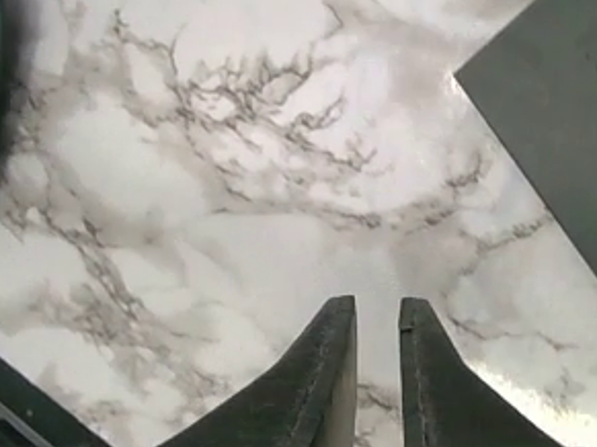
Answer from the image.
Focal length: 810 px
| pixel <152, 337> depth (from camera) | 43.5 cm |
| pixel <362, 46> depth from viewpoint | 36.5 cm |
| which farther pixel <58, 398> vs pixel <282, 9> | Pixel <58, 398> |
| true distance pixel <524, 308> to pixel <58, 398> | 28.7 cm |
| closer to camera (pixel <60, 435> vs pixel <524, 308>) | Pixel <524, 308> |
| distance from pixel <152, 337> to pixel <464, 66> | 22.5 cm |
